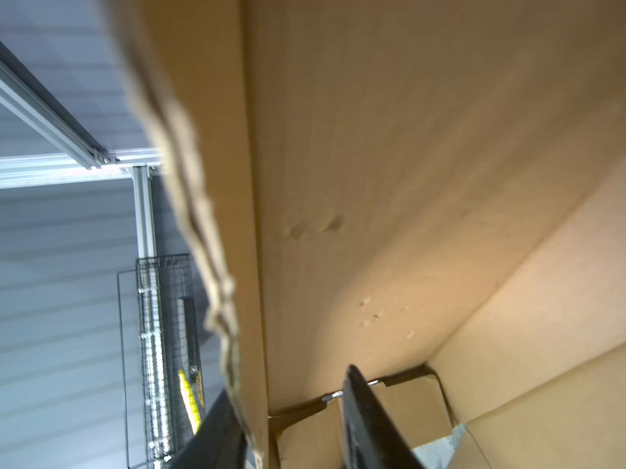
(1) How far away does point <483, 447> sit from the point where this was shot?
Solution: 23.0 cm
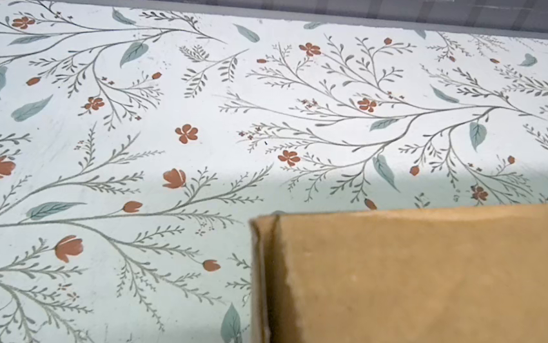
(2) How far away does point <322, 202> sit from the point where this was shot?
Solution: 28.7 cm
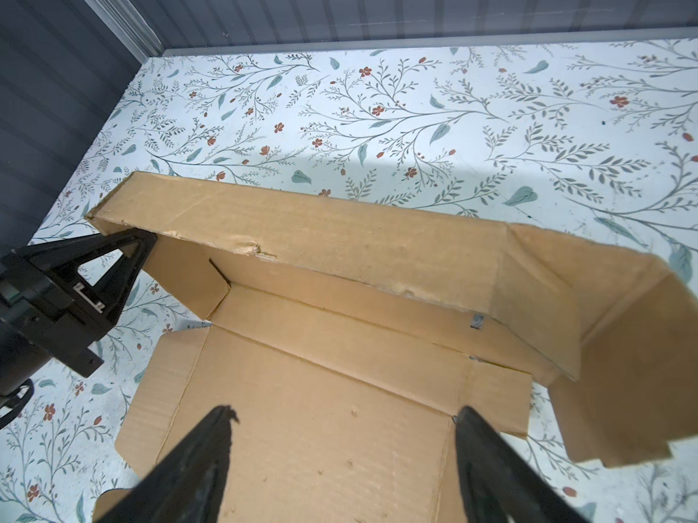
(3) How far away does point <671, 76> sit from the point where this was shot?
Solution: 30.4 cm
